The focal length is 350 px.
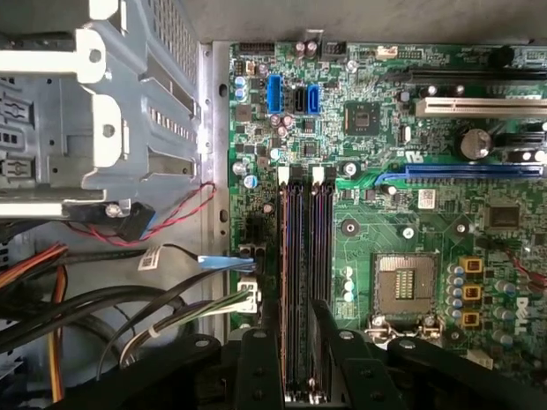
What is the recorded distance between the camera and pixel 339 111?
0.746 ft

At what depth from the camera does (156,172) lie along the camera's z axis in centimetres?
14.2

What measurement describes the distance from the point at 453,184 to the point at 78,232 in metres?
0.256

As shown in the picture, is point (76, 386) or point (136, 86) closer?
point (136, 86)

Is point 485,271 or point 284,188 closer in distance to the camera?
point 284,188

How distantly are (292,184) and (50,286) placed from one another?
179 mm

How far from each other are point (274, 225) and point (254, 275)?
0.035 meters

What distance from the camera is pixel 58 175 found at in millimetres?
237

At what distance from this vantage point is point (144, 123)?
12.1 centimetres

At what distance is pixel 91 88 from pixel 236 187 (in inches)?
5.76

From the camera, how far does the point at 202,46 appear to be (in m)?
0.234

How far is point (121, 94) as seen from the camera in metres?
0.098

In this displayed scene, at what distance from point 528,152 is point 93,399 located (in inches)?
10.52

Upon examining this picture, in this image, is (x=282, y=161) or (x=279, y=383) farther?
(x=282, y=161)

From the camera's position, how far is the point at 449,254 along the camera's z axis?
0.776 feet

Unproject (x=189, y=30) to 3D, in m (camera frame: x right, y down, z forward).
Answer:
(-0.048, -0.099, 0.196)

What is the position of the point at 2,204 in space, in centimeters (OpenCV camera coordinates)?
(-7.6, 0.0, 9.6)

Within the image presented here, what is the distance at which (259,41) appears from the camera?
0.224 m

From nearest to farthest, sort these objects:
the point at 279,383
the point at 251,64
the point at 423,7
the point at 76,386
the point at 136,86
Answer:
the point at 279,383 < the point at 136,86 < the point at 423,7 < the point at 251,64 < the point at 76,386

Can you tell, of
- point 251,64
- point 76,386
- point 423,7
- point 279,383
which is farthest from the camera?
point 76,386

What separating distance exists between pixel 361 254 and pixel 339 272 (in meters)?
0.019

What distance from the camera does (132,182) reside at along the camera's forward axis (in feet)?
0.383

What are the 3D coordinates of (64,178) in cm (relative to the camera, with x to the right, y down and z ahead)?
(-14.4, -1.8, 23.8)
